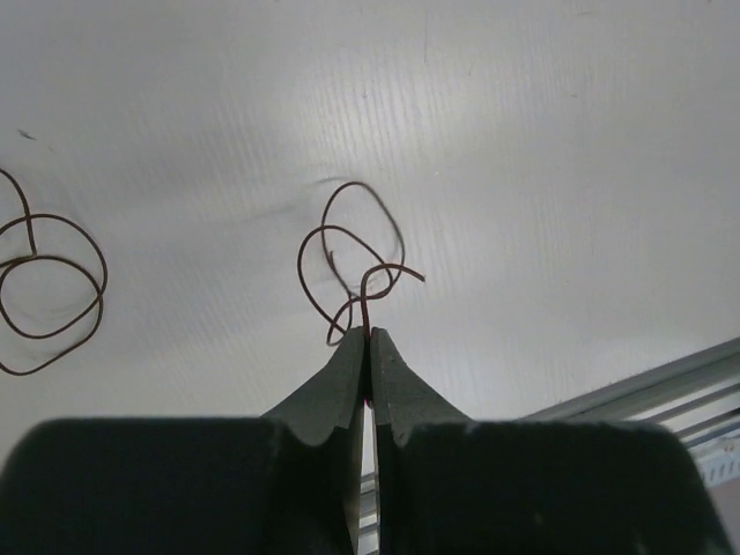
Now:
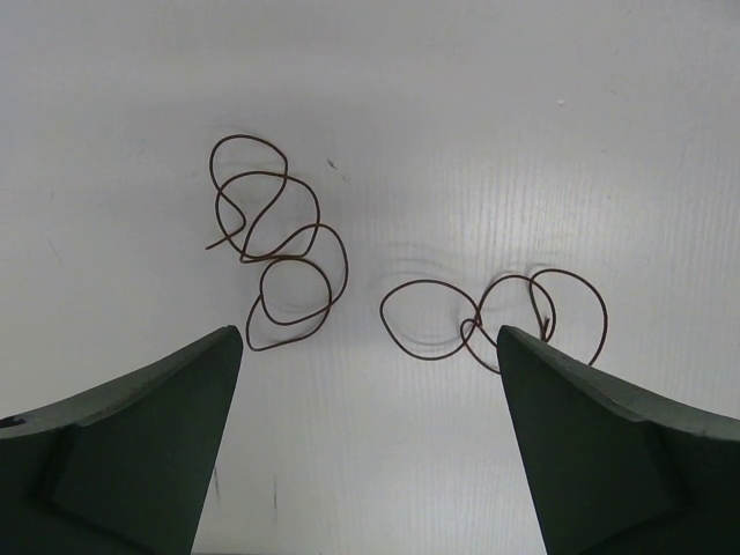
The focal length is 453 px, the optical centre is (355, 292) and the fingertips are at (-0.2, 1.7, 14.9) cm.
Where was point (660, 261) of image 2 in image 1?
[436, 152]
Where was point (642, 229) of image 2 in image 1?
[408, 123]
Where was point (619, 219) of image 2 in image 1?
[381, 117]
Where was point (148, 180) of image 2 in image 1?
out of view
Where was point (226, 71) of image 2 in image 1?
out of view
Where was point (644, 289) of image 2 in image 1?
[428, 186]
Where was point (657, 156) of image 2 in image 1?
[400, 38]
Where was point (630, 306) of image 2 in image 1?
[419, 209]
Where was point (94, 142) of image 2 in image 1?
out of view
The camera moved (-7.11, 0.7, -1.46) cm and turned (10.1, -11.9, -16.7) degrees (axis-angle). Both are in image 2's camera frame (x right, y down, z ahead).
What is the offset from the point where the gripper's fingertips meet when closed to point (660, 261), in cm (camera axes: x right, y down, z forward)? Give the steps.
Match in image 1: (436, 152)
Lens distortion: too large to triangulate
Depth ≈ 26.4 cm
Right of the camera ≈ 18.5 cm
Down from the camera ≈ -1.9 cm
From the fingertips = (right, down, depth) - fingertips = (18.5, -1.9, 26.4) - (-0.2, 1.7, 14.9) = (18.7, -3.6, 11.5) cm
Between the fingers? no
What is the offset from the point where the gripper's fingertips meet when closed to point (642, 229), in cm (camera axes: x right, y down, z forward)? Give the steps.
Match in image 1: (408, 123)
Lens distortion: too large to triangulate
Depth ≈ 26.1 cm
Right of the camera ≈ 17.1 cm
Down from the camera ≈ -3.8 cm
From the fingertips = (right, down, depth) - fingertips = (17.1, -3.8, 26.1) - (-0.2, 1.7, 14.9) = (17.3, -5.5, 11.2) cm
Between the fingers? no
